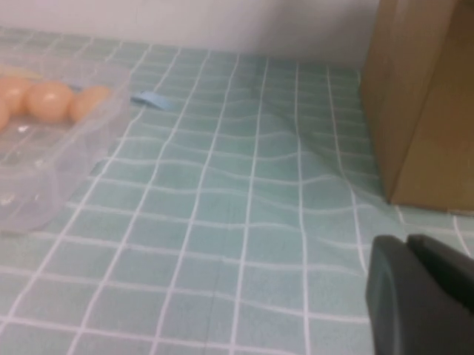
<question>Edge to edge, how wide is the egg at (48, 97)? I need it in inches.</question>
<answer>1.7 inches.</answer>
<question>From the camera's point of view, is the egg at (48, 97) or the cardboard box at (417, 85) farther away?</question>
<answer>The egg.</answer>
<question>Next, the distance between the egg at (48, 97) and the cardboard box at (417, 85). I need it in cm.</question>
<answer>35.3 centimeters.</answer>
